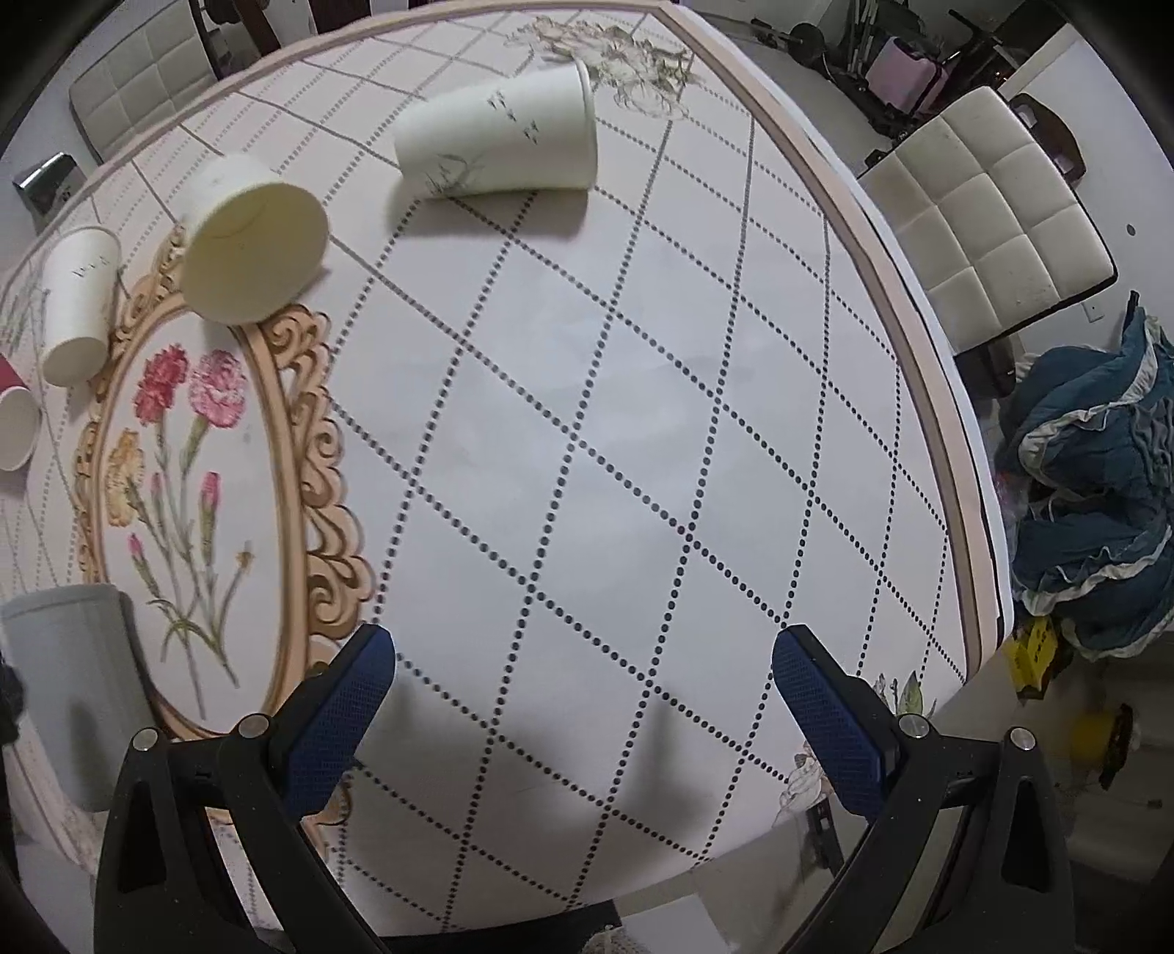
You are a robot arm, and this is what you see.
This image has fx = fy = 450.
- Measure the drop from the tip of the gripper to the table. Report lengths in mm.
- The drop is 46 mm.
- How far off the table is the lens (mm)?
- The camera is at 177 mm.
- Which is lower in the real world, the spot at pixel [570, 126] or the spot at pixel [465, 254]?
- The spot at pixel [465, 254] is lower.
